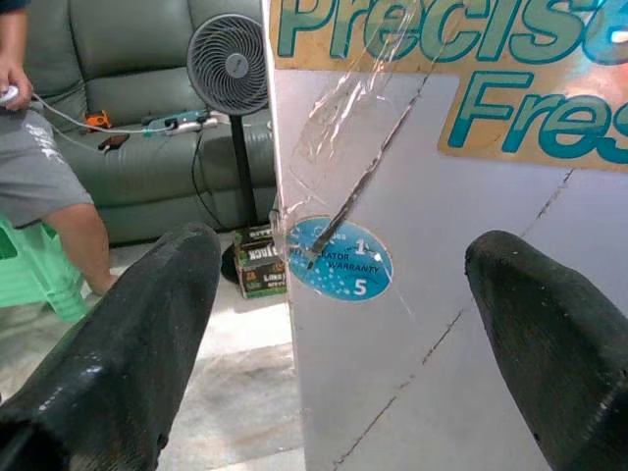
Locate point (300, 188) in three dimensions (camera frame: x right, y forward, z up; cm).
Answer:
(-0.8, 25.8, 2.8)

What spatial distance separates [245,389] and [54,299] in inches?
25.43

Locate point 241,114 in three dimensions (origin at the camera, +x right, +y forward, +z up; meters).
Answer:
(-0.193, 1.081, 0.320)

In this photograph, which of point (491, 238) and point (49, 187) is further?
point (49, 187)

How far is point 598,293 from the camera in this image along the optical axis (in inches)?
2.74

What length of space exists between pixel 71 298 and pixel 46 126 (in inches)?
19.66

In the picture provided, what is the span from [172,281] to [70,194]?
1077mm

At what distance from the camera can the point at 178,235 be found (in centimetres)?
9.1

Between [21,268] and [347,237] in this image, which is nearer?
[347,237]

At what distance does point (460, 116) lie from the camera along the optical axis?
21.3 cm

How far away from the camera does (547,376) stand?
0.071 m

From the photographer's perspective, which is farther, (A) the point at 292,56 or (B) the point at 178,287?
(A) the point at 292,56

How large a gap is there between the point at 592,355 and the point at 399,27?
0.181 m

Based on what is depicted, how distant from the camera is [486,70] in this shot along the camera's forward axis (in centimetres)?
19.9

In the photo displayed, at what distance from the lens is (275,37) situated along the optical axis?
21.1cm

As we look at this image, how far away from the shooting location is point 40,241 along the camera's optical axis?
1.113 meters

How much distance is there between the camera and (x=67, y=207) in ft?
3.211

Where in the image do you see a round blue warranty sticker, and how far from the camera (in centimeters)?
(341, 260), 28.3 centimeters
